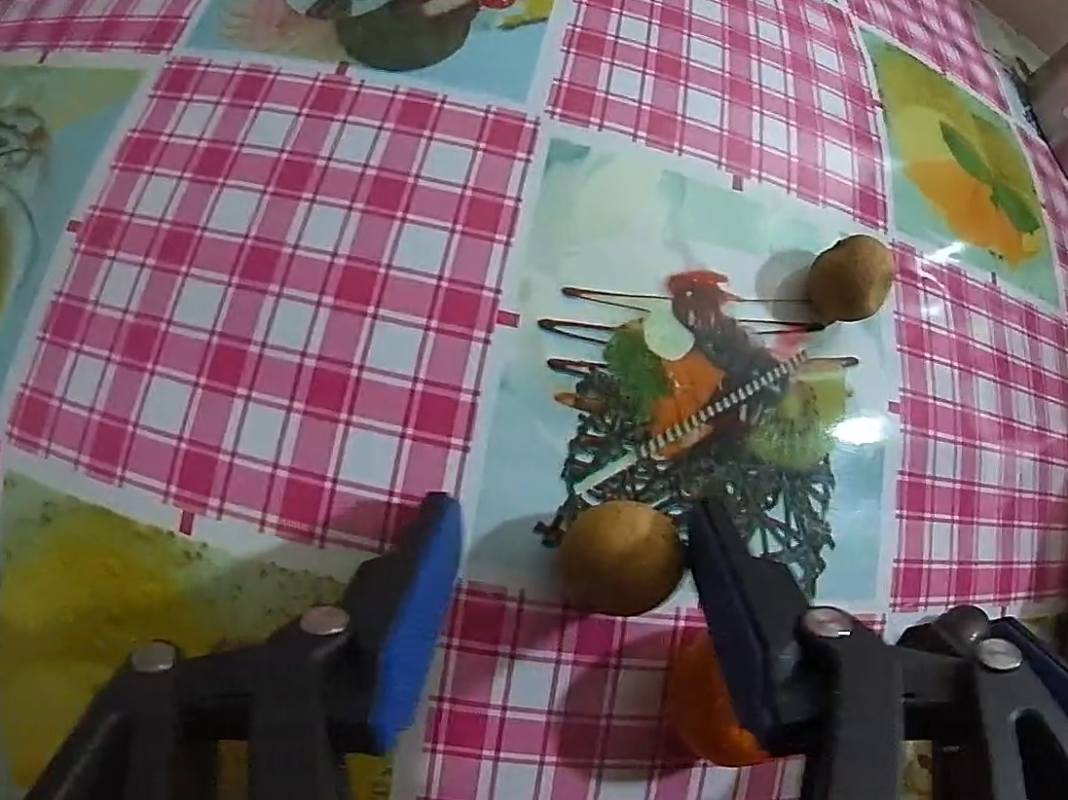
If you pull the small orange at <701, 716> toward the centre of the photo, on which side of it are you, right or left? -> left
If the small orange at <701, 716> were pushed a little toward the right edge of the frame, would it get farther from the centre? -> yes
